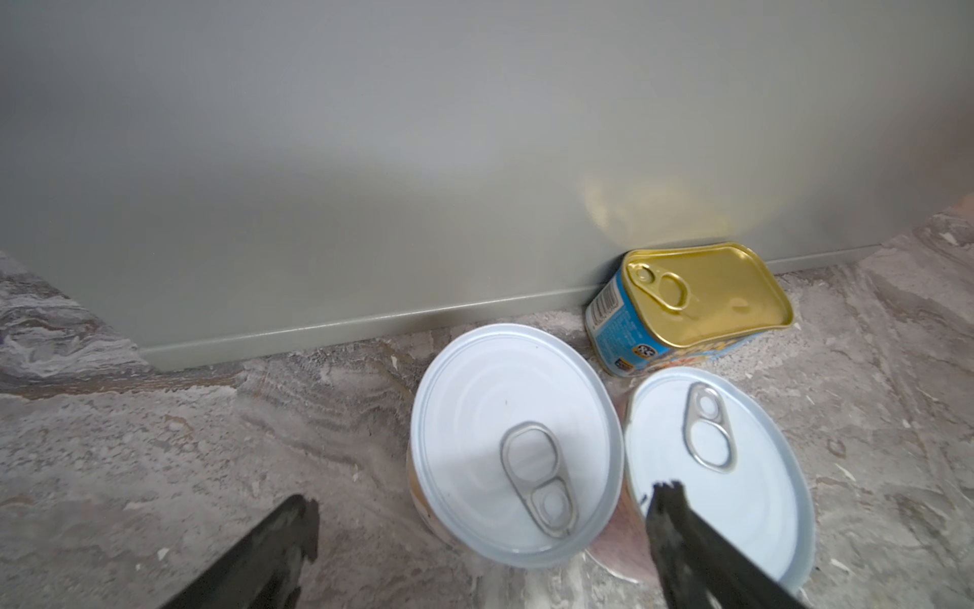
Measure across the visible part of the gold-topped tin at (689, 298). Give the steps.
Actual size: about 11.3 cm
Opposite edges: (584, 324), (774, 278)
Size in the image = sqrt((774 - 584)^2 + (324 - 278)^2) = 195 px
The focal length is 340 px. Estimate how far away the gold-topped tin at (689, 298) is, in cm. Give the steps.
Depth = focal length * actual size / size in the image = 340 * 11.3 / 195 = 19.7 cm
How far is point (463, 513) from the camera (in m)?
0.104
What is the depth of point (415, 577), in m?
0.143
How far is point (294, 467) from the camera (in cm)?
15.2
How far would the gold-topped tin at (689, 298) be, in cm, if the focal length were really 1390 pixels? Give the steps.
Depth = focal length * actual size / size in the image = 1390 * 11.3 / 195 = 80.5 cm
